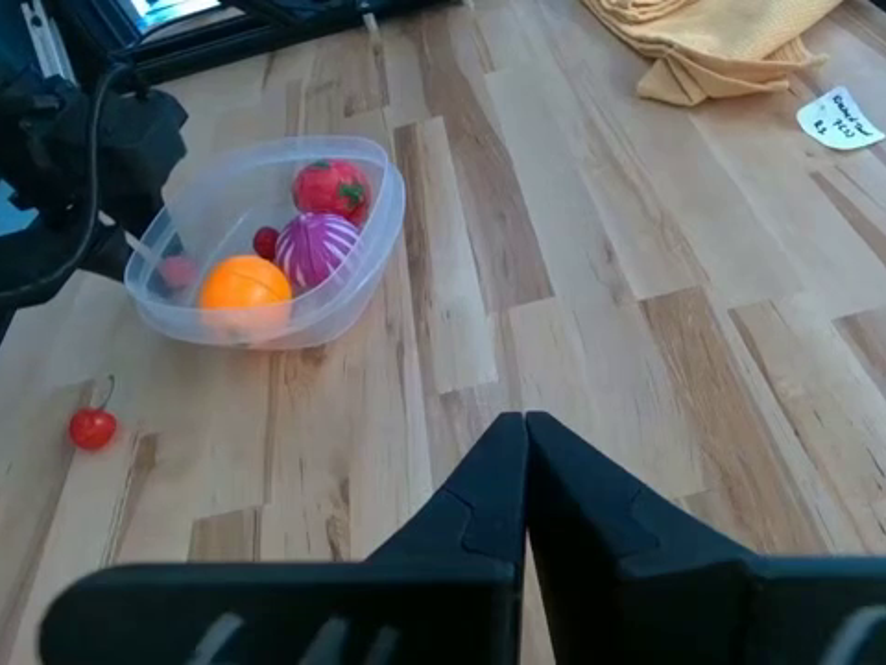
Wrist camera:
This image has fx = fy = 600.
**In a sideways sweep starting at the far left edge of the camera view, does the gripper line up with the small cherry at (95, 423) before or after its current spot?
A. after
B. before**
B.

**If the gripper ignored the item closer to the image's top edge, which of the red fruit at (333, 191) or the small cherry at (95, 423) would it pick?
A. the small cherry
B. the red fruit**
A.

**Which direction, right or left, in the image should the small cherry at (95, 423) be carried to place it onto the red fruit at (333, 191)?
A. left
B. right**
B.

